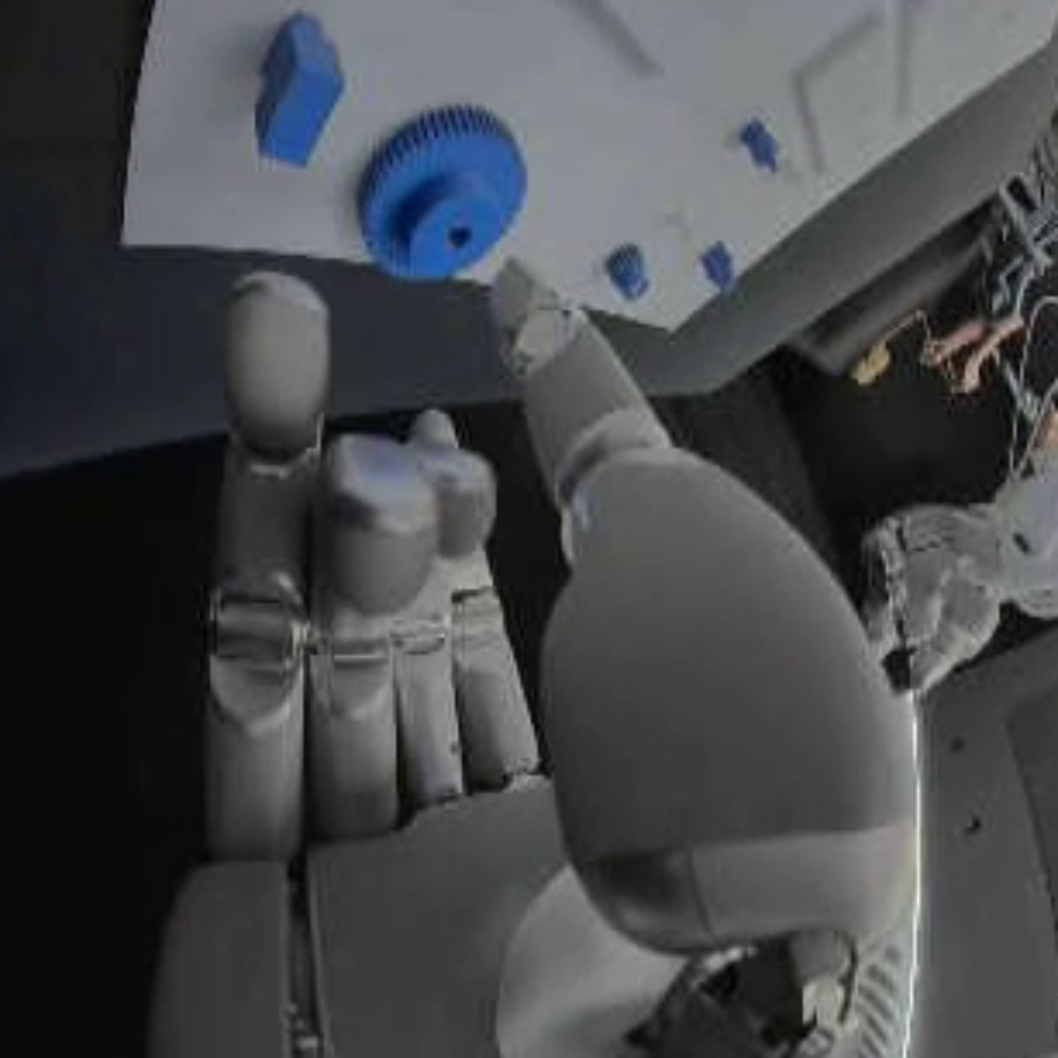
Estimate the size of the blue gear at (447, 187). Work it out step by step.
Physical size ~ 5.7 cm
Opposite edges: (376, 259), (508, 127)
Apparent size = sqrt((508 - 376)**2 + (259 - 127)**2) = 187 px
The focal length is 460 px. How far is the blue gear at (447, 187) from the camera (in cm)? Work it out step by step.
Depth = focal length * physical size / apparent size = 460 * 5.7 / 187 = 14.0 cm
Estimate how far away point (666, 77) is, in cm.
13.9
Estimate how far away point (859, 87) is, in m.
0.164
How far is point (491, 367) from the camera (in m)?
0.312
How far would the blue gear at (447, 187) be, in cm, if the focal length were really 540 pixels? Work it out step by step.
Depth = focal length * physical size / apparent size = 540 * 5.7 / 187 = 16.5 cm
